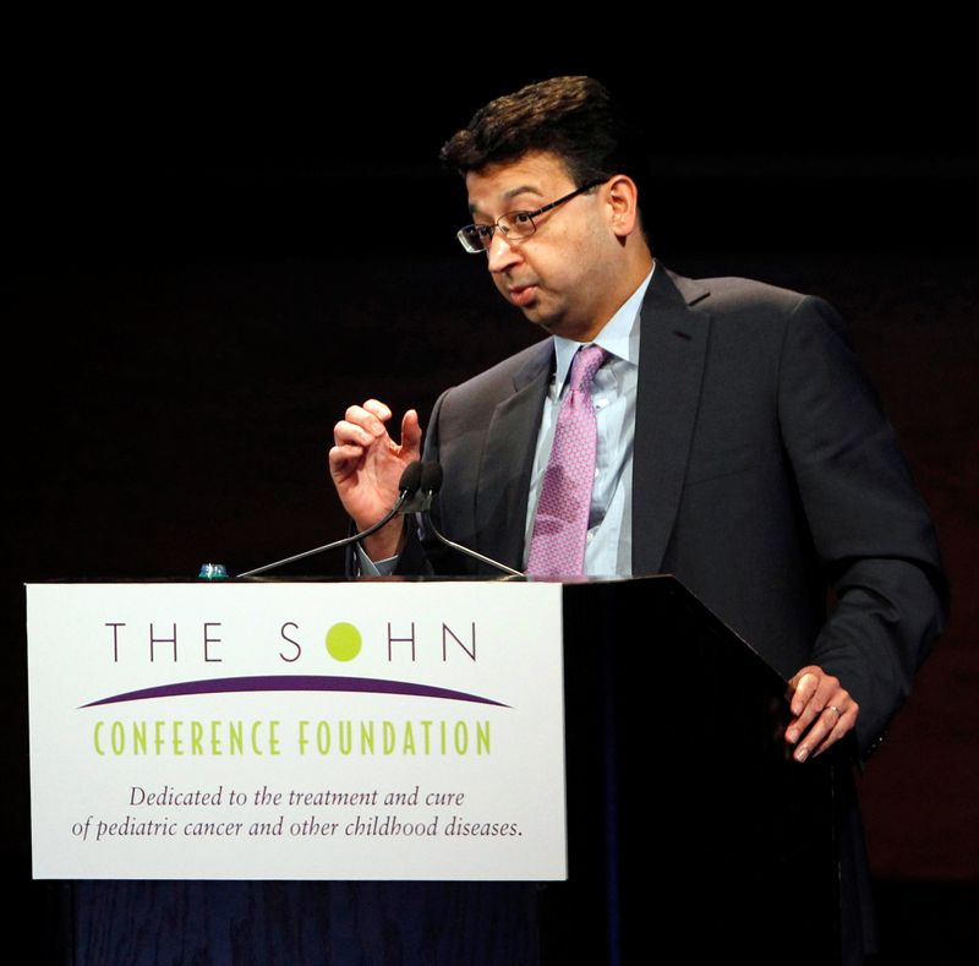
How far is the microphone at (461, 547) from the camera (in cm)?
905.0
